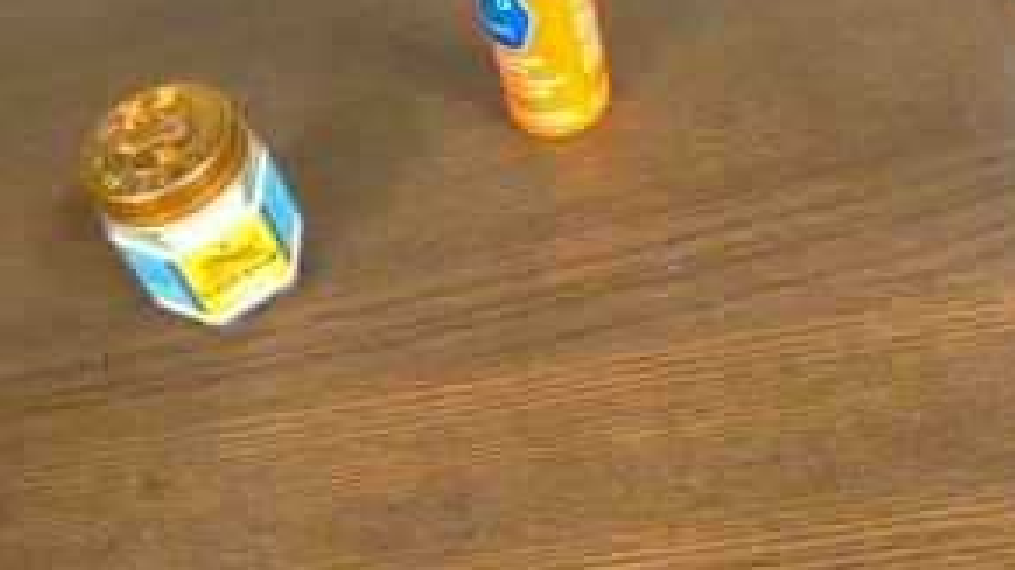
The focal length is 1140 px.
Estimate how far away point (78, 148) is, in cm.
36.0
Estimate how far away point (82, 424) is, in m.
0.286
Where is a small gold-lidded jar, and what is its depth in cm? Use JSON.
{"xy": [183, 176], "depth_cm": 26.1}
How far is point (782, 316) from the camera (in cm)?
25.3
